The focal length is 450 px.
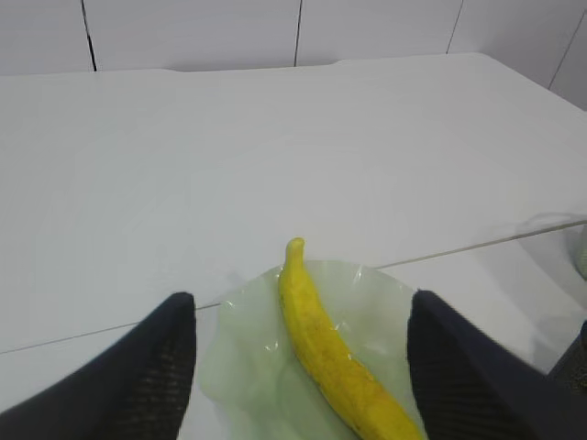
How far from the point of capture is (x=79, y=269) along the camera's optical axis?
48.4 cm

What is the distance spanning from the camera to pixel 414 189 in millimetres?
659

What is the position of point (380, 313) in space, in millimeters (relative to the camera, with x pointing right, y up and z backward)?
(82, -105, -434)

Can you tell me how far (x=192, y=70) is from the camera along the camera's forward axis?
92.3cm

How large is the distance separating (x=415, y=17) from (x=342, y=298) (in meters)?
0.803

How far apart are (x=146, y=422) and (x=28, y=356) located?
388mm

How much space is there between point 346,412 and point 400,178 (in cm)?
39.5

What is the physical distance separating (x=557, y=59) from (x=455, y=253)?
97.6cm

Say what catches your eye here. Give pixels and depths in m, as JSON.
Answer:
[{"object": "banana", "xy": [335, 357], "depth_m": 0.385}]

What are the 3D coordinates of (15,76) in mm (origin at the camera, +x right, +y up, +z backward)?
(-504, 232, -821)

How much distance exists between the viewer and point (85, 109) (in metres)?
0.753

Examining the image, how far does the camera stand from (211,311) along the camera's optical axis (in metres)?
0.457

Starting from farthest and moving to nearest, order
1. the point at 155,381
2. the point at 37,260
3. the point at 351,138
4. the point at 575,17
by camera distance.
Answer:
the point at 575,17, the point at 351,138, the point at 37,260, the point at 155,381

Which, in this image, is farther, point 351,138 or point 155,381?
point 351,138

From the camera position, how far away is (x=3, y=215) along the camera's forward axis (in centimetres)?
53.7

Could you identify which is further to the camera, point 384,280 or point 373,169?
point 373,169

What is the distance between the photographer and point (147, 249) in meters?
0.515

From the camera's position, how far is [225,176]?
2.101 feet
